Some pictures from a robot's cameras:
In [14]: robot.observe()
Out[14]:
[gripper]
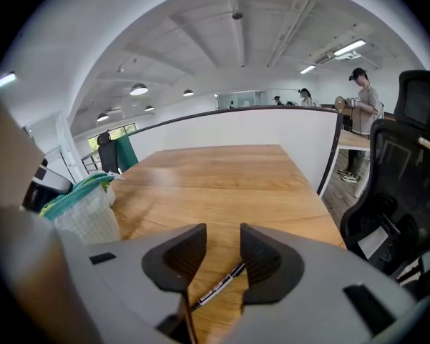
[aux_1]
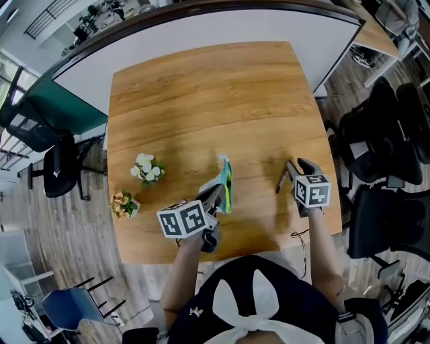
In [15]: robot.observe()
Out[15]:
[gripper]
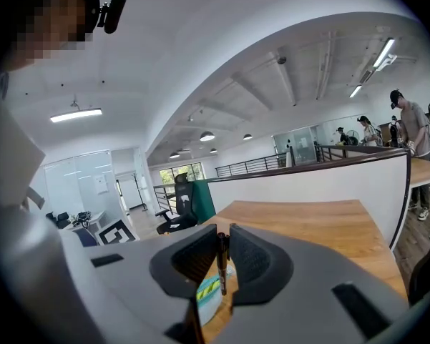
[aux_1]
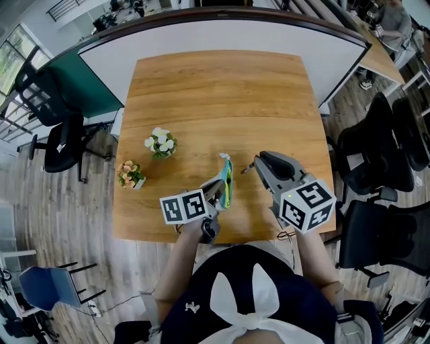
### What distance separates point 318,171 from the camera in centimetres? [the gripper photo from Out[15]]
50.8

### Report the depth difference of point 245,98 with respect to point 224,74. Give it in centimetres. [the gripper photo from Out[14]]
66.9

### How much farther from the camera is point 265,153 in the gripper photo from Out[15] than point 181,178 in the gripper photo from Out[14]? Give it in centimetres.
487.6

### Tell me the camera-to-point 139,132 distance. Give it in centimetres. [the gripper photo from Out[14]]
86.7

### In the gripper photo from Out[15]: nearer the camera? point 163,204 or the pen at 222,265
pen at 222,265

